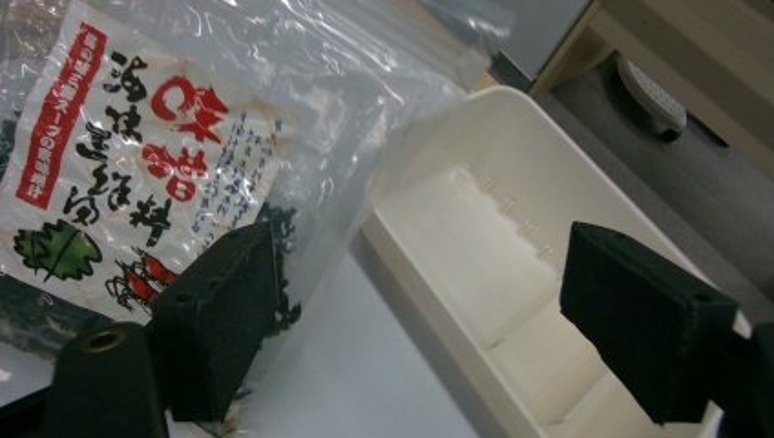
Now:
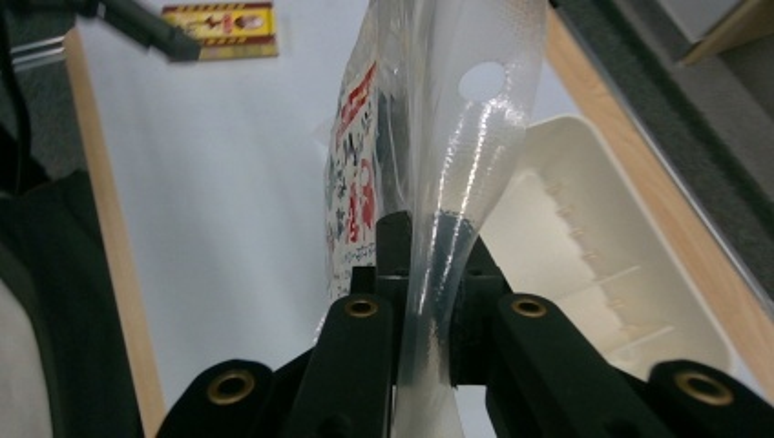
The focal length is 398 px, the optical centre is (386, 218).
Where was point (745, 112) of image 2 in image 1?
[581, 134]
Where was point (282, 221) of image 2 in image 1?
hidden
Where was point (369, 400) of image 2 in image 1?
on the gripper
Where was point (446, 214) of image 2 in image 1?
moved
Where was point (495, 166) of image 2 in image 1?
moved
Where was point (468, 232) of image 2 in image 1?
moved
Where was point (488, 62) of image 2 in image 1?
out of view
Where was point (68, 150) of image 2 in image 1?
out of view
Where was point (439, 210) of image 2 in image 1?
moved
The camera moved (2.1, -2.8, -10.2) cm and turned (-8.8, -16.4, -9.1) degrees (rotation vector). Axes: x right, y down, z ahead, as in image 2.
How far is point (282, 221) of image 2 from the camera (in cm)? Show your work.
Same point in image 1: hidden, so can't triangulate
Depth ≈ 38.7 cm
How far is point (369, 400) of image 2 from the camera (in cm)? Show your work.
Same point in image 1: it moves with the camera, so can't triangulate
Depth ≈ 5.1 cm
